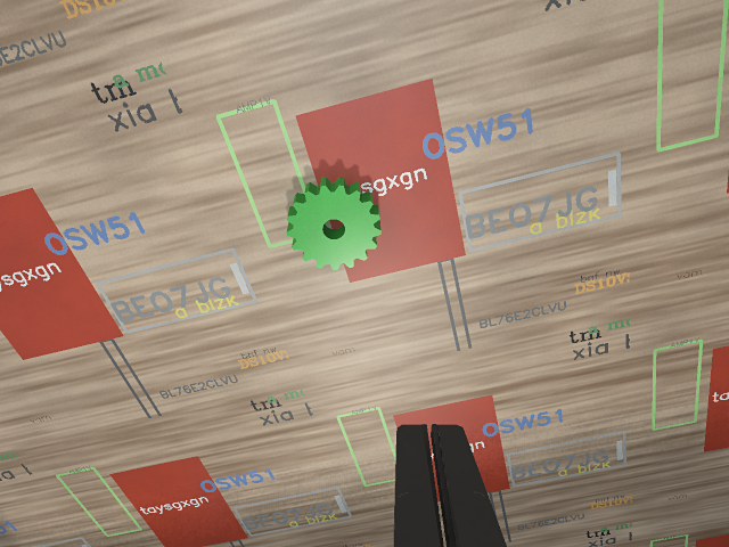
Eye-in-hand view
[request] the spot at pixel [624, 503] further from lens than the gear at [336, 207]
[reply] Yep.
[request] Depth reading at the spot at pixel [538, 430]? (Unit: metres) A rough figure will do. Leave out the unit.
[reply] 0.31
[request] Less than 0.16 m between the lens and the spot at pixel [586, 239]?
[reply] Nope.
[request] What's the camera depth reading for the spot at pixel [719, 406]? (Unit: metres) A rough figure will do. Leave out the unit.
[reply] 0.31
